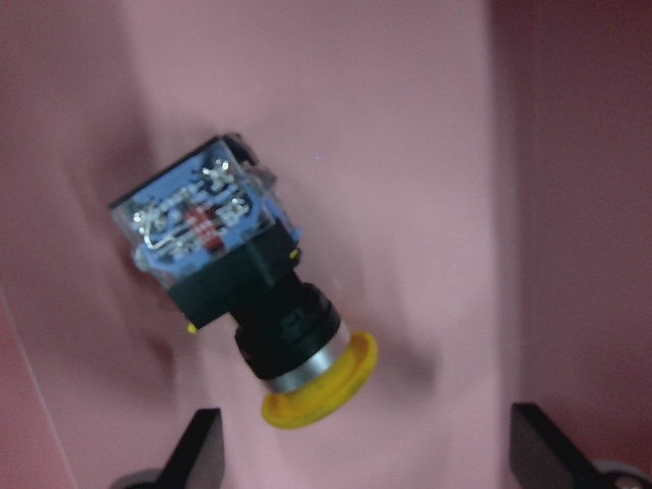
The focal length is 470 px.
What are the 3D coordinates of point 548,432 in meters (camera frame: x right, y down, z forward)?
(0.058, 0.049, 0.124)

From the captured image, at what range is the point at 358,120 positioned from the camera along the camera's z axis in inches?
5.38

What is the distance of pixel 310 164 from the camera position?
0.458 feet

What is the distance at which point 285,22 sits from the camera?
0.128m

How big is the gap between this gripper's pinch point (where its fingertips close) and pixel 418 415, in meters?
0.021

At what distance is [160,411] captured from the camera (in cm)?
16.3

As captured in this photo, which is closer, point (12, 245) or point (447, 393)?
point (12, 245)

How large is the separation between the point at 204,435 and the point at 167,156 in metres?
0.079

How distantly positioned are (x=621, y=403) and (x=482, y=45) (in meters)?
0.134

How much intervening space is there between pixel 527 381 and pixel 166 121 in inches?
5.72

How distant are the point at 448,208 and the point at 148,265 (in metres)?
0.088

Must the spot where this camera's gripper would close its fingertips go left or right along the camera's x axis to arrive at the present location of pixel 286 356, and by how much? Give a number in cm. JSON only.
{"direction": "left", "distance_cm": 2.3}

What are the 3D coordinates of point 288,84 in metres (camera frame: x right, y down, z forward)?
(-0.011, -0.046, 0.133)

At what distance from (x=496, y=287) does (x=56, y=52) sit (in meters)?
0.147

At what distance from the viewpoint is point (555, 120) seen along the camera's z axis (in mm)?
139

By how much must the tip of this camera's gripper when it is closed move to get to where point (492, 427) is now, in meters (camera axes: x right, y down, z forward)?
(0.047, 0.008, 0.010)

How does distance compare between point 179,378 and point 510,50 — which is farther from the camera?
point 179,378

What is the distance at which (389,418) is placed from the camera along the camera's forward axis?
0.167 meters

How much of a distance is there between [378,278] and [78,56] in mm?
107

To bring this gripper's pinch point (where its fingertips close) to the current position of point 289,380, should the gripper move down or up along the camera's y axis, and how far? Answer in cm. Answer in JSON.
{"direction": "up", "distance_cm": 2.3}

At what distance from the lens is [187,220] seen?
114mm

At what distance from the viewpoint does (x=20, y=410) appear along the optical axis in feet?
0.516

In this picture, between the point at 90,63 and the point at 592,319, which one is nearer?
the point at 90,63

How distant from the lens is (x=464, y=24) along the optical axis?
0.130 metres

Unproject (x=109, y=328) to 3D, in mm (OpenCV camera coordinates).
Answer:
(-70, 27, 153)
